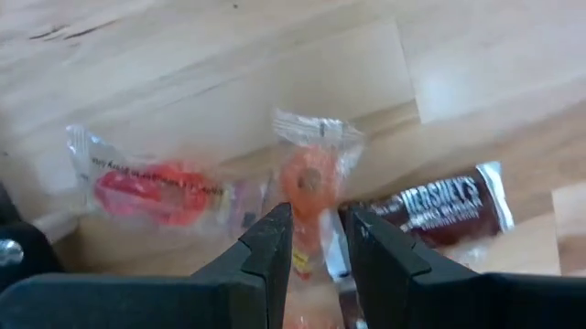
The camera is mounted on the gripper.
1. From where the camera stands, is the spot at pixel (503,280) or the spot at pixel (189,89) closer? Use a full sentence.
Of the spot at pixel (503,280) and the spot at pixel (189,89), nearest the camera position is the spot at pixel (503,280).
2. Depth of the spot at pixel (41,216) from the viewer? Use a full sentence.
The spot at pixel (41,216) appears at a camera distance of 0.128 meters.
3. From this vantage point, how far off is the spot at pixel (41,82)? Use a full sentence.
The depth of the spot at pixel (41,82) is 0.118 meters.
4. I'd like the distance from the camera to the spot at pixel (27,234). Use a full sentence.
From the lens, the spot at pixel (27,234) is about 0.110 meters away.
5. camera to the spot at pixel (211,172) distance pls
Use a full sentence.
The photo places the spot at pixel (211,172) at a depth of 0.126 meters.
6. The spot at pixel (189,89) is how far from the spot at pixel (569,178)? Use a full sentence.
The distance separating the spot at pixel (569,178) and the spot at pixel (189,89) is roughly 0.168 meters.
7. From the camera, how far is the spot at pixel (569,178)? Use a full sentence.
From the lens, the spot at pixel (569,178) is about 0.129 meters away.
